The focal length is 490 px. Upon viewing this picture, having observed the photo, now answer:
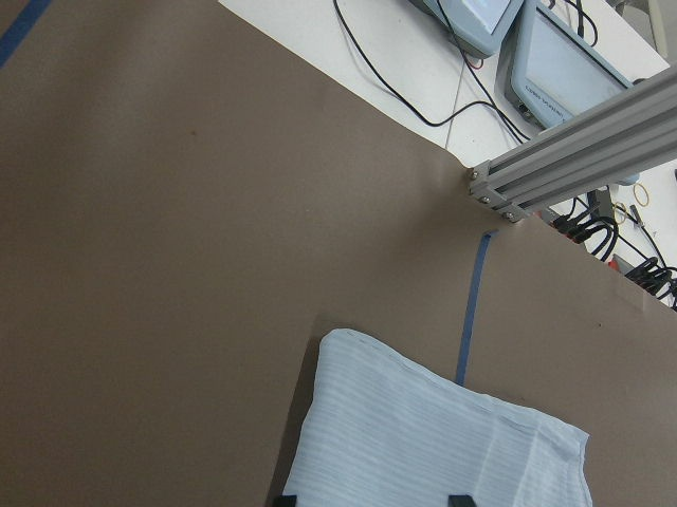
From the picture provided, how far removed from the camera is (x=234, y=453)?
31.0cm

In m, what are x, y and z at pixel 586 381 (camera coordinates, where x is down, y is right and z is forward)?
(0.129, 0.255, 0.506)

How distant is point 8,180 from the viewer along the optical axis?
283 millimetres

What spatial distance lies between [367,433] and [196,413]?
128 mm

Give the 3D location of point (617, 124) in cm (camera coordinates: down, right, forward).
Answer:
(-9.7, 20.3, 35.8)

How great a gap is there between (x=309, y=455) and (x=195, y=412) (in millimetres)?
84

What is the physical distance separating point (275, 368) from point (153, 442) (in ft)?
0.289

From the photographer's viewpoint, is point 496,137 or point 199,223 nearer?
point 199,223

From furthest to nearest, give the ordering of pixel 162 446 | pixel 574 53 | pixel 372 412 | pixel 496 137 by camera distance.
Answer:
pixel 574 53 → pixel 496 137 → pixel 372 412 → pixel 162 446

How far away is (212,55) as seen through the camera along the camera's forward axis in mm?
373

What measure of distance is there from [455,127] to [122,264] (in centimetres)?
49.3

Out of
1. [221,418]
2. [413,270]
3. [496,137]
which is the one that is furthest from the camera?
[496,137]

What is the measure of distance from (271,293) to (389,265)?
11.0 centimetres

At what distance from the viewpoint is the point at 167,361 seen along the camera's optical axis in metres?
0.304

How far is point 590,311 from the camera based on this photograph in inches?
21.17

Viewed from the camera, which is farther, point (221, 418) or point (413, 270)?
point (413, 270)

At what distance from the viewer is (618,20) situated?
100.1 centimetres

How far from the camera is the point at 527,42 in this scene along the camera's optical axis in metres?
0.748

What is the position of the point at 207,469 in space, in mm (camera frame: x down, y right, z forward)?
(130, -80, 300)

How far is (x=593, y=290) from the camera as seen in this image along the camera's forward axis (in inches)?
21.67

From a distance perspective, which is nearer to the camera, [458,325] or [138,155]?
[138,155]

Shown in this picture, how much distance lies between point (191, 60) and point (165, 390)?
0.235 meters

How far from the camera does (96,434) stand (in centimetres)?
27.5
